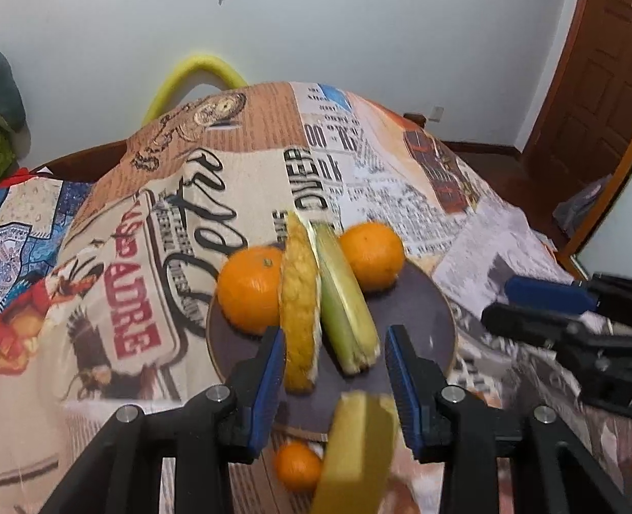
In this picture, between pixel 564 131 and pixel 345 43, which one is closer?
pixel 345 43

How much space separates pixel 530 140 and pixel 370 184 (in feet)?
6.92

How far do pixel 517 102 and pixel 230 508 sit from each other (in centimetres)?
238.4

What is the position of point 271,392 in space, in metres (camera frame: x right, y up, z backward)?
(-0.014, -0.041, -0.088)

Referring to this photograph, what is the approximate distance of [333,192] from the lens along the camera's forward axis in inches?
15.76

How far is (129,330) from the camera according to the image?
0.21 meters

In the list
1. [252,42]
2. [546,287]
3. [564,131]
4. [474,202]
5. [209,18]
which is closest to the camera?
[546,287]

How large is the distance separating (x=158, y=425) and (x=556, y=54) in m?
2.46

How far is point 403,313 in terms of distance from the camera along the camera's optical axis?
25.7cm

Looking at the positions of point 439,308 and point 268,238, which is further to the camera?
point 268,238

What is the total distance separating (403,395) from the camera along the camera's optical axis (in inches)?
3.24

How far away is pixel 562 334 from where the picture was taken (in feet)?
0.33

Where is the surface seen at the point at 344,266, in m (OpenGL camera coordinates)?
(0.021, -0.007, -0.229)

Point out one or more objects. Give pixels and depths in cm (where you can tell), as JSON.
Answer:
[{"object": "dark round plate", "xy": [418, 318], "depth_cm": 24.9}, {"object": "bumpy yellow fruit wedge", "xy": [301, 324], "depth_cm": 17.1}, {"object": "yellow block", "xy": [349, 456], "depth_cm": 13.5}, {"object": "wooden door", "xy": [628, 52]}]

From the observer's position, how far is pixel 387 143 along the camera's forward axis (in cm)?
51.3

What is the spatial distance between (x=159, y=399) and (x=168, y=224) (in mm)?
180

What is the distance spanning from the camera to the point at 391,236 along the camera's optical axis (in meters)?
0.26

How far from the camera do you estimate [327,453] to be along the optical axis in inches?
5.57
